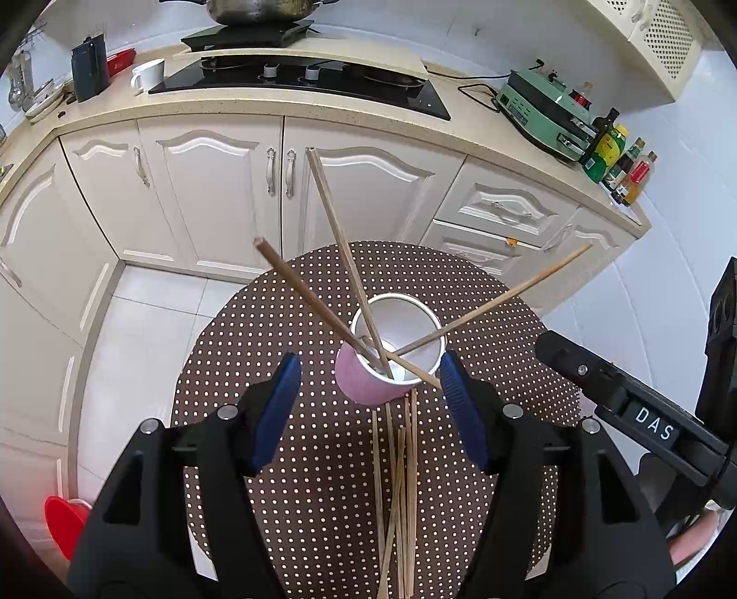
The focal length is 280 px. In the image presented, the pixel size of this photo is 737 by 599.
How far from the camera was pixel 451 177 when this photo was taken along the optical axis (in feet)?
2.012

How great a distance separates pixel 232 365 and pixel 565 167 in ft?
3.074

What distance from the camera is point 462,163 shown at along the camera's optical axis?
1.897 feet

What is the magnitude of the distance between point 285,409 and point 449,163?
2.014ft

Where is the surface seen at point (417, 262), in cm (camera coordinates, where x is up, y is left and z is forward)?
(3.4, -7.0, 41.7)

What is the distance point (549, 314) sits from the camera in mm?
1189

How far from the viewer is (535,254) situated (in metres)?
0.832

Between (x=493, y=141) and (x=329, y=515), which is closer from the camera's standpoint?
(x=329, y=515)

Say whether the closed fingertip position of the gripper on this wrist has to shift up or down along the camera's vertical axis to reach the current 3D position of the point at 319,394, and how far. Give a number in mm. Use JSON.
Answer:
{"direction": "down", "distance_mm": 81}

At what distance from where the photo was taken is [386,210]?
0.714m

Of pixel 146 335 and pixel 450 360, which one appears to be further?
pixel 146 335

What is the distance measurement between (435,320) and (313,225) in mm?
603

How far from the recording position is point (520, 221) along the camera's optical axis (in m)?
0.717

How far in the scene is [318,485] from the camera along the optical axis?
23.1 cm

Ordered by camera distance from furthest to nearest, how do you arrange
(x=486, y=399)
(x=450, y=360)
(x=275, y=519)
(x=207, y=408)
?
1. (x=207, y=408)
2. (x=275, y=519)
3. (x=450, y=360)
4. (x=486, y=399)

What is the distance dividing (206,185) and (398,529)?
31.76 inches

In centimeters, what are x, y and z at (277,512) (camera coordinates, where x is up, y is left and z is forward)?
(-22.6, 9.2, 20.4)

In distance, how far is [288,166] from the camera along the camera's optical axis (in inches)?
23.06

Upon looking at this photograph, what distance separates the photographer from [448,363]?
0.376 feet

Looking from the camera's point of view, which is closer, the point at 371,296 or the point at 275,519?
the point at 275,519

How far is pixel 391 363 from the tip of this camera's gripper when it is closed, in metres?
0.128

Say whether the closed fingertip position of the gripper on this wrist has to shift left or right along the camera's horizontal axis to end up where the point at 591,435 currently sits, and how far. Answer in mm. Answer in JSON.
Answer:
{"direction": "right", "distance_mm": 66}

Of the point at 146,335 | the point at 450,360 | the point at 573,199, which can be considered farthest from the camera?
the point at 146,335

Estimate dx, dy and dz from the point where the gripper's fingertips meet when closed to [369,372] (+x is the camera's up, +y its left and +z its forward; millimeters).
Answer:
(-30, 1, 75)

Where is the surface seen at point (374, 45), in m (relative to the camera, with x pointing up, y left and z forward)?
(0.694, -0.013, 0.608)

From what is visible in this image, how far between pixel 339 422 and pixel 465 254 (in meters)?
0.708

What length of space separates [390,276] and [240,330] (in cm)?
20.8
